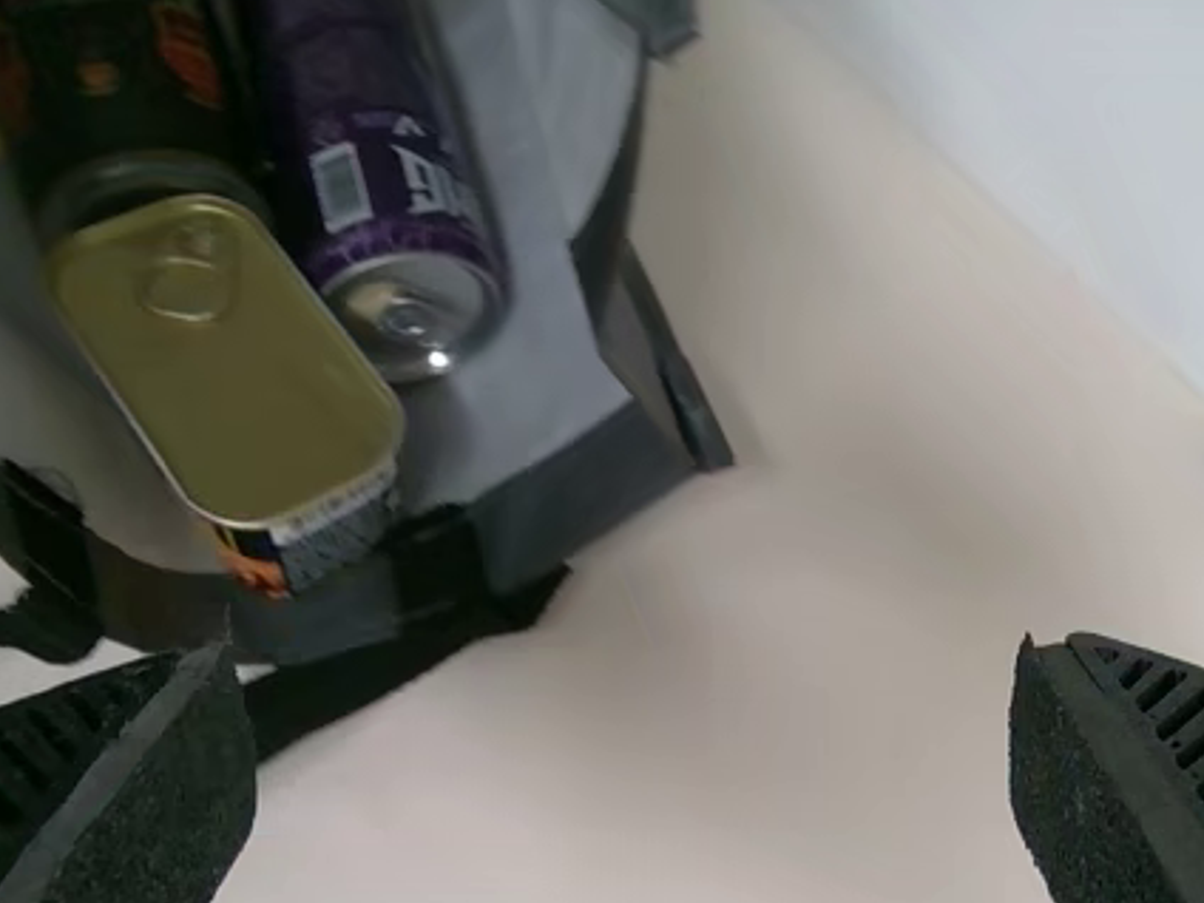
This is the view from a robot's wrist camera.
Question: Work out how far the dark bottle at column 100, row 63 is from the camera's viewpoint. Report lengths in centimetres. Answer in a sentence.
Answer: The dark bottle at column 100, row 63 appears at a camera distance of 29.0 centimetres.

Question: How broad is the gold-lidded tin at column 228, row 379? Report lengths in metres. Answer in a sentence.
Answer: The physical width of the gold-lidded tin at column 228, row 379 comes out to 0.057 metres.

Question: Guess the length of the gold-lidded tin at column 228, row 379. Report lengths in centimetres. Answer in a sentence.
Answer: Physically, the gold-lidded tin at column 228, row 379 is about 10.3 centimetres in length.

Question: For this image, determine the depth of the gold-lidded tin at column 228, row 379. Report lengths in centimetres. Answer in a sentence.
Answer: The distance from the camera to the gold-lidded tin at column 228, row 379 is 27.7 centimetres.

